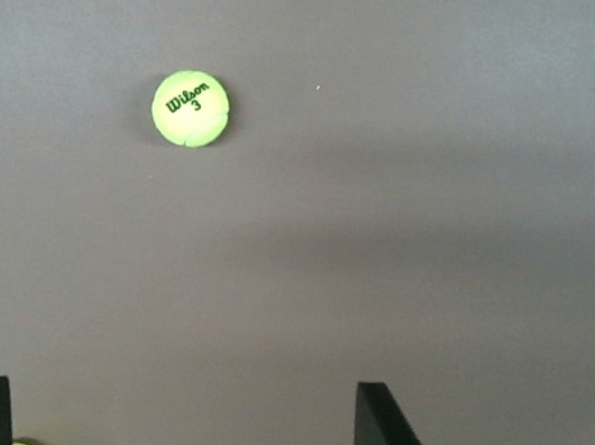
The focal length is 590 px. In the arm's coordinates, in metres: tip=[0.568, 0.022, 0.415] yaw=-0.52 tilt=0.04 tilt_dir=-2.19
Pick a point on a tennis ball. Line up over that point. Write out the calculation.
Tennis ball: pixel (191, 104)
Going straight down, the gripper lands at: (212, 201)
Error right in the image: about -0.016 m
Error up in the image: about 0.094 m
Image right, in the arm's axes = (cos(yaw), sin(yaw)) = (cos(-0.52), sin(-0.52)) = (0.868, -0.497)
Image up, in the arm's axes = (-sin(yaw), cos(yaw)) = (0.497, 0.868)
Move = error right * image right + error up * image up = -0.016 * (0.868, -0.497) + 0.094 * (0.497, 0.868) = (0.033, 0.090) m
New position = tip + move = (0.568, 0.022) + (0.033, 0.090) = (0.601, 0.112) m
Distance to move = sqrt(0.033^2 + 0.090^2) = 0.096 m
Lined up to begin with (within 0.02 m)? 0.096 >= 0.02, so no
